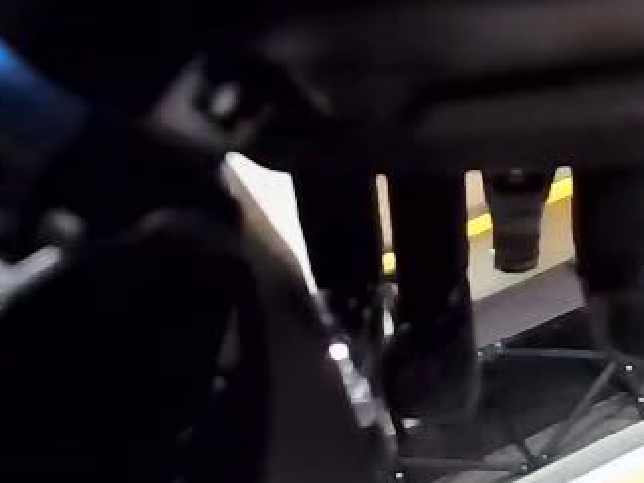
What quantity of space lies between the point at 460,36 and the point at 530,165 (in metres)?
0.020

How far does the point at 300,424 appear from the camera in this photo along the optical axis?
6.7 centimetres

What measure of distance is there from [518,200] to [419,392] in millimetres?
45

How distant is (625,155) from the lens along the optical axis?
63 millimetres

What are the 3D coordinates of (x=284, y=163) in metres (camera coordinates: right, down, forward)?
(-0.004, -0.008, 0.067)

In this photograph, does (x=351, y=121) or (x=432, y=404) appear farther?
(x=432, y=404)

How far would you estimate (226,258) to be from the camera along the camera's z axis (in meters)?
0.063

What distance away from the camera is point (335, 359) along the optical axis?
3.01 inches

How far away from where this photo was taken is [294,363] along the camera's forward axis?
0.068 m

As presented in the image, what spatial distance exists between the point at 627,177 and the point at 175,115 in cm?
7.4

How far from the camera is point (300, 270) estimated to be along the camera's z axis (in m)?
0.076

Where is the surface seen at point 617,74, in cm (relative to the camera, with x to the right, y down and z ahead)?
(2.7, -1.5, 5.2)

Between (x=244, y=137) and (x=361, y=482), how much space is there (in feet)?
0.145

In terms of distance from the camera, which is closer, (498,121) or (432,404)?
(498,121)

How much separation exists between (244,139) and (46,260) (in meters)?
0.021

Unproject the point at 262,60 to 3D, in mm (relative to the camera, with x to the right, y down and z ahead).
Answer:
(-5, -15, 55)

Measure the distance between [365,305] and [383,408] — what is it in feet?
0.060

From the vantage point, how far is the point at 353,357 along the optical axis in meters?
0.091

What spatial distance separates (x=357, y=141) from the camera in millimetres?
63

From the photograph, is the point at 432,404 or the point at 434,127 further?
the point at 432,404

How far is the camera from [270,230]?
0.073 meters
